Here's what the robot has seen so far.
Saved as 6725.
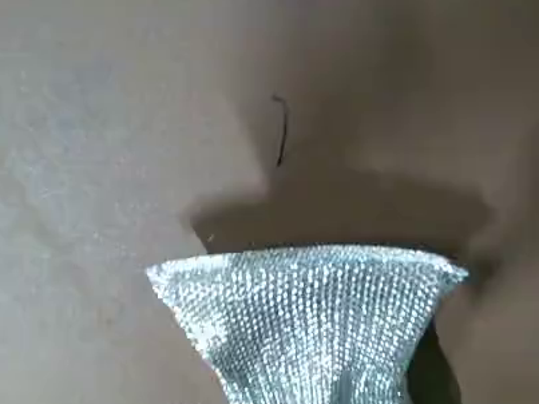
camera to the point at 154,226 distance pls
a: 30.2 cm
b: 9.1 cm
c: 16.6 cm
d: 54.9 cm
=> c
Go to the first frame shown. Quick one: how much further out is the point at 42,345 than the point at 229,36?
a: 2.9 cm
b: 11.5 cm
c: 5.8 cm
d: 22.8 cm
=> c
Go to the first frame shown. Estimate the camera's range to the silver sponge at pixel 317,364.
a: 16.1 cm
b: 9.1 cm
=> a
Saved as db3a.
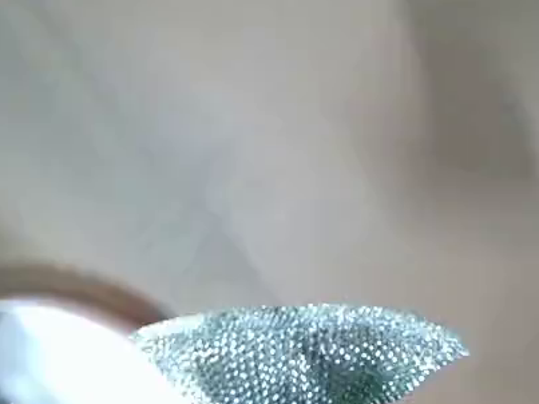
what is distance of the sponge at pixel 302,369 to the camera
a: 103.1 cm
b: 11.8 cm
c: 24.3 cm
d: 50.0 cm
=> b
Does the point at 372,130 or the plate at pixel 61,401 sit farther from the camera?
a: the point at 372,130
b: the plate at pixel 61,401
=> b
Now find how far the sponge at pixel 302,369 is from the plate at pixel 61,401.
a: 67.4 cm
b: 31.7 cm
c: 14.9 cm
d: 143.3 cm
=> b
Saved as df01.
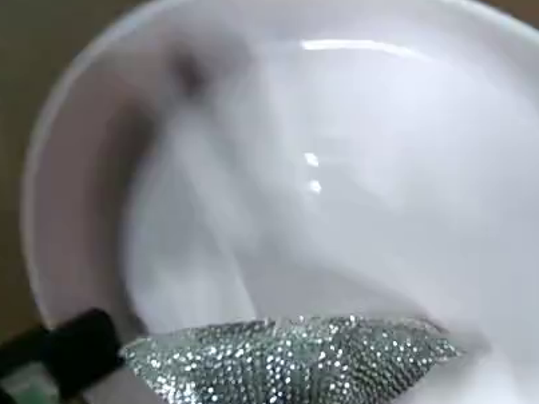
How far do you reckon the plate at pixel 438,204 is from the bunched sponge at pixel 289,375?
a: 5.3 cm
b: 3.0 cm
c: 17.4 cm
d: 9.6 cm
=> a
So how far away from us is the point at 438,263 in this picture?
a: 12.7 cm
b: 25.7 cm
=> a
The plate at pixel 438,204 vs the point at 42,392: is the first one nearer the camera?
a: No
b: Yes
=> b
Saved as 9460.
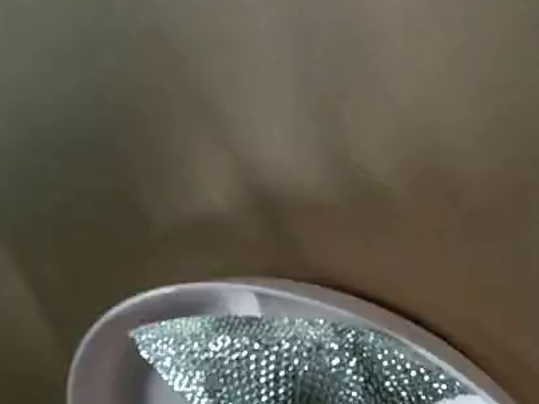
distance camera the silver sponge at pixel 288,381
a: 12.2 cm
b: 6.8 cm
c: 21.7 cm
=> a
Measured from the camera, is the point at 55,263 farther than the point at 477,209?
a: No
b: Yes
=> b
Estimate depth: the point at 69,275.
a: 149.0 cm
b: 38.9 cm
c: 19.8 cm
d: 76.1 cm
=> c
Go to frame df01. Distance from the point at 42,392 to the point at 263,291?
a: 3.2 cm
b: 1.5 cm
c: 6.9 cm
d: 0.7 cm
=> c
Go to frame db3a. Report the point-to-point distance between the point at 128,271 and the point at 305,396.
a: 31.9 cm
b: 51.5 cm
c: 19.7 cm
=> c
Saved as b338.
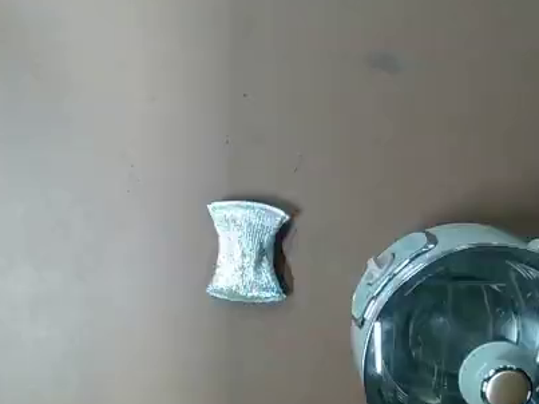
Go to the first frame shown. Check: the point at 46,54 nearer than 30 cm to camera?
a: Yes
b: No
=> a
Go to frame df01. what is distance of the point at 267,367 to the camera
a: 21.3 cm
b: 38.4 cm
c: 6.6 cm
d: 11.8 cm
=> d
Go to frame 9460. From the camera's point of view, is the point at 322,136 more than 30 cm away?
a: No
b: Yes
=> a
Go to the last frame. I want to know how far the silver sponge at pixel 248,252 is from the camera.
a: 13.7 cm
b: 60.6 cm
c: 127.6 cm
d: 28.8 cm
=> b
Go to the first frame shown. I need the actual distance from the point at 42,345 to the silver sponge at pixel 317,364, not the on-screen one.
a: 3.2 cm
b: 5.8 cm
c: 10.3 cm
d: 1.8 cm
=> c
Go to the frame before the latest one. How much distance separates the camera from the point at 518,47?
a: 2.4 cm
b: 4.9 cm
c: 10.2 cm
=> c
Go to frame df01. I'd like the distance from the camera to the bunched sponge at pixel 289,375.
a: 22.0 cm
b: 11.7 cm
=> b
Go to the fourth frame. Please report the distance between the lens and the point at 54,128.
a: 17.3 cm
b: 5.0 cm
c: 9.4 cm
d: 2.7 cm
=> a
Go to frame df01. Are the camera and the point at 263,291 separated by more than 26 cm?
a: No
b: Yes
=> a
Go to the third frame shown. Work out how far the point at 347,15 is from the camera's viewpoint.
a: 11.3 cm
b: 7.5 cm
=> a
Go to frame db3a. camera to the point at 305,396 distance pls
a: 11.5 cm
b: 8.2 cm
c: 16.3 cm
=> a
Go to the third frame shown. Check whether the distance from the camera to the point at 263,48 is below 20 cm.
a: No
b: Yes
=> b
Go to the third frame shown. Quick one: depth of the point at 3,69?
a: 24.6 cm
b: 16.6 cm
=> b
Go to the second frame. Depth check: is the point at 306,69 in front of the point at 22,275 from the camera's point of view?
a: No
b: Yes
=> b
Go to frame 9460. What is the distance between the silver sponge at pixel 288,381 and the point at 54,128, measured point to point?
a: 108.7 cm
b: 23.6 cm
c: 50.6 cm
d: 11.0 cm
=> d
